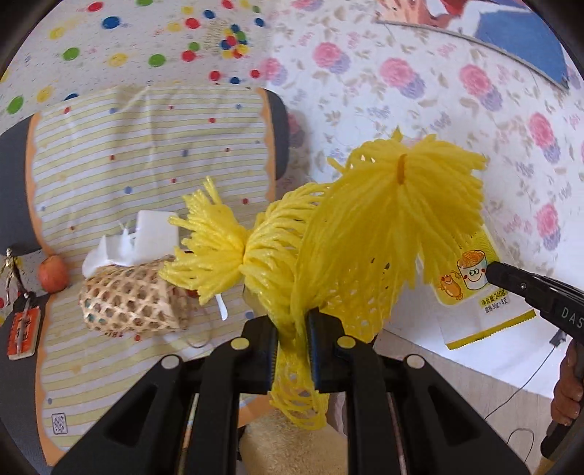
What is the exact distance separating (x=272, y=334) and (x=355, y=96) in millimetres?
753

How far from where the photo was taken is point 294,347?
103 mm

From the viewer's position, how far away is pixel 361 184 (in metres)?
0.099

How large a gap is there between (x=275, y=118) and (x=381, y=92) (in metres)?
0.354

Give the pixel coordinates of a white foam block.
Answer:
(153, 234)

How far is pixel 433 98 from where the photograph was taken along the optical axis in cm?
45.1

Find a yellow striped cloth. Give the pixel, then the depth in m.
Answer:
(146, 154), 0.330 m

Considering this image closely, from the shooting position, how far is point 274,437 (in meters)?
0.231

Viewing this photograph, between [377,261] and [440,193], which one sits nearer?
[440,193]

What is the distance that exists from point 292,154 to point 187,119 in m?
0.495

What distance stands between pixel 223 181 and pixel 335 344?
0.473 metres

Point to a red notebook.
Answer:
[28,329]

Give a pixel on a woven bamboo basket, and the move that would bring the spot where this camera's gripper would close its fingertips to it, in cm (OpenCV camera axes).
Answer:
[135, 303], offset (-15.8, 2.3, 5.3)

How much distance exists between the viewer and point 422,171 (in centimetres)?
9.1

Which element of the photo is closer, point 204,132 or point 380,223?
point 380,223

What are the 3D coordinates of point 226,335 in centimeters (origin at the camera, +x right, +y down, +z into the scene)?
(-7.8, 10.7, 24.8)

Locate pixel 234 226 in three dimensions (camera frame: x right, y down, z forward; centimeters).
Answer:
(-3.2, -1.2, 12.4)

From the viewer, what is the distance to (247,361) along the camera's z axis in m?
0.073

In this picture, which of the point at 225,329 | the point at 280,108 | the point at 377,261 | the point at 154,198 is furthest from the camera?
the point at 280,108

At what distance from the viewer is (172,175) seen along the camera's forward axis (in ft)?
1.262

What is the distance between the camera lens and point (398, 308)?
0.783m

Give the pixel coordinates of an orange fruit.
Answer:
(53, 274)
